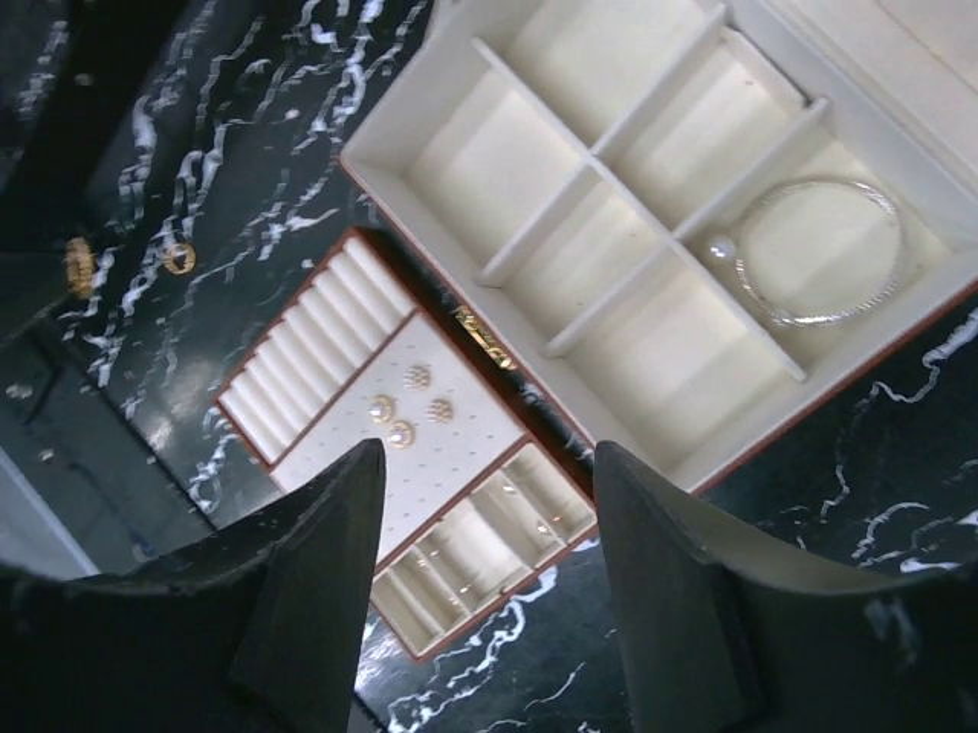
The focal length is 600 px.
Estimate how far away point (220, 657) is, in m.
0.060
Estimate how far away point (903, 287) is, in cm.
26.0
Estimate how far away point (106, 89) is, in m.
0.356
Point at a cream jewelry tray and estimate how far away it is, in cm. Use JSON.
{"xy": [602, 301], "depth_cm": 27.8}
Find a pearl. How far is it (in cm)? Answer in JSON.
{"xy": [722, 245], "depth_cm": 27.6}
